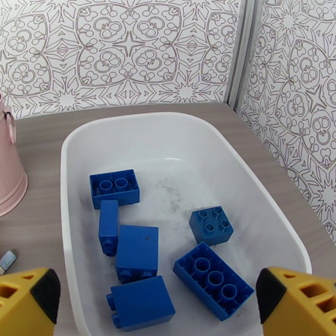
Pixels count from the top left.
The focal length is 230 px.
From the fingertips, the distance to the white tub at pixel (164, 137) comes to 20.3 cm.
